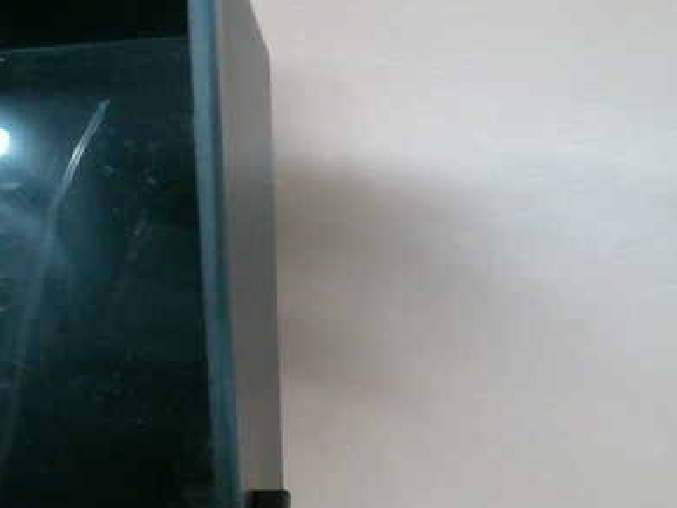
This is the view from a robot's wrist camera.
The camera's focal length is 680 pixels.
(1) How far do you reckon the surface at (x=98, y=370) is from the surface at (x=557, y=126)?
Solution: About 20.8 cm
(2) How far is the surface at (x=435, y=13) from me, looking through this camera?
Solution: About 29.3 cm
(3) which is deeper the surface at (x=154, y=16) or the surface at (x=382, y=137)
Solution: The surface at (x=382, y=137)
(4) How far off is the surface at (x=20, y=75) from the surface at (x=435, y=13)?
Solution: About 17.1 cm
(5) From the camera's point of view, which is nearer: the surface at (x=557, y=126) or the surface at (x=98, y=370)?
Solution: The surface at (x=98, y=370)
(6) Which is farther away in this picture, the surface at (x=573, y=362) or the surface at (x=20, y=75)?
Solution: The surface at (x=573, y=362)
